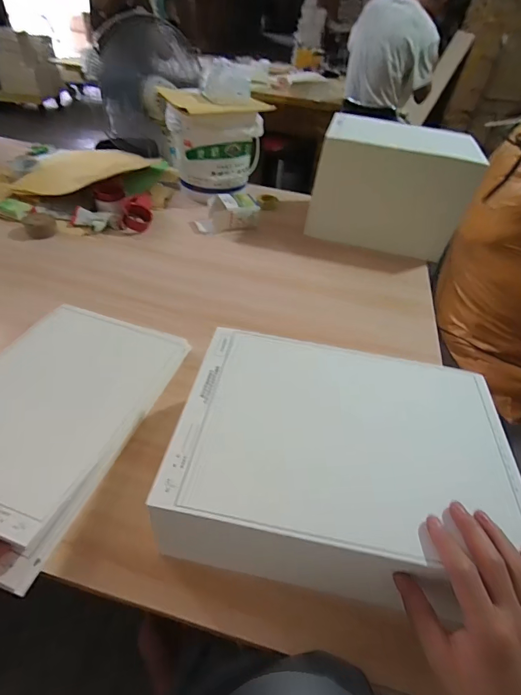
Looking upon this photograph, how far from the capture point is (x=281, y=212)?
3.551 ft

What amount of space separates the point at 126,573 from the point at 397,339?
1.959 ft

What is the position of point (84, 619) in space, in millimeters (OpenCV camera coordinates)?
(-467, 723, 967)

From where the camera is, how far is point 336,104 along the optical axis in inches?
96.38

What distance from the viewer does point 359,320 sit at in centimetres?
75.1

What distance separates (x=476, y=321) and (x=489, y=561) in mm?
1608

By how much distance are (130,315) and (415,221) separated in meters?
0.70

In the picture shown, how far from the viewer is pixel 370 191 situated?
89.3 cm

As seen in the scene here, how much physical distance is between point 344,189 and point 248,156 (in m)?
0.36

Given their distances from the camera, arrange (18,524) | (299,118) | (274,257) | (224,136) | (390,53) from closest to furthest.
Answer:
(18,524) → (274,257) → (224,136) → (390,53) → (299,118)

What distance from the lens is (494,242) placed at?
149.9 cm

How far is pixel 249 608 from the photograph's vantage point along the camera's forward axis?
0.41 meters

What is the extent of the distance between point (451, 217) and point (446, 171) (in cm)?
10.2

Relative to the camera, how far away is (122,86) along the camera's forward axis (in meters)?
2.02

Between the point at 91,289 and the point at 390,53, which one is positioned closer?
the point at 91,289

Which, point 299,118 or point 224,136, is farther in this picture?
point 299,118

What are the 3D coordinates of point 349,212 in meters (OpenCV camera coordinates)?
(0.227, -0.343, 0.926)

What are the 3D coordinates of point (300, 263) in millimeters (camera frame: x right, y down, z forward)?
(82, -174, 754)

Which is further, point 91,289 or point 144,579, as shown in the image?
point 91,289

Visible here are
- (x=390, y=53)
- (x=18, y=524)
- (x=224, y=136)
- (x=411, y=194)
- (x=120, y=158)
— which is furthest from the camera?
(x=390, y=53)

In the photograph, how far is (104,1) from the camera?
2.00 metres

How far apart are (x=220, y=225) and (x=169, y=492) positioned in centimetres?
77.6

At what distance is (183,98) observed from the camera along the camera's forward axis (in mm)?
977
